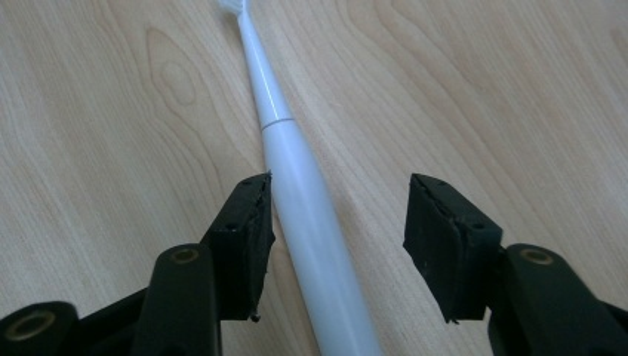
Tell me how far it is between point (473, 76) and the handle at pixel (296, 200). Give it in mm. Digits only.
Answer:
118
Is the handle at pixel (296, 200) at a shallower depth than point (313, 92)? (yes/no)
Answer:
yes
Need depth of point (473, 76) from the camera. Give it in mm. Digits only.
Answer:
172
